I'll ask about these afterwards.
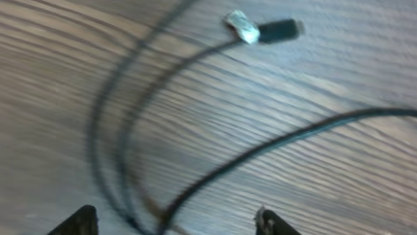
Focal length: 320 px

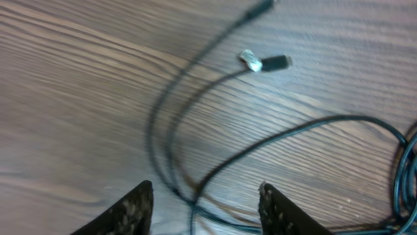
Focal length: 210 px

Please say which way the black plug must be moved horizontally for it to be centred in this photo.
left

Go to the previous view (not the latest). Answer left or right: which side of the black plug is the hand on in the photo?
left

